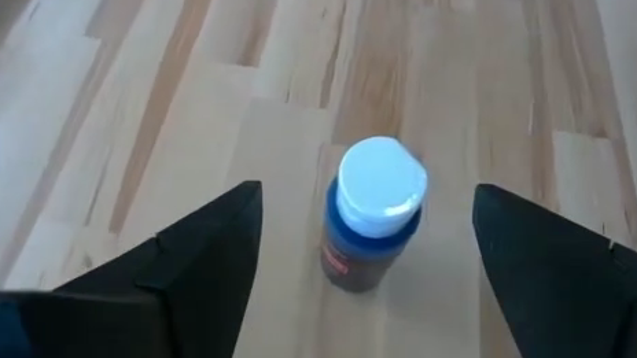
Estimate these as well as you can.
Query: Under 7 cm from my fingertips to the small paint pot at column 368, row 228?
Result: Yes
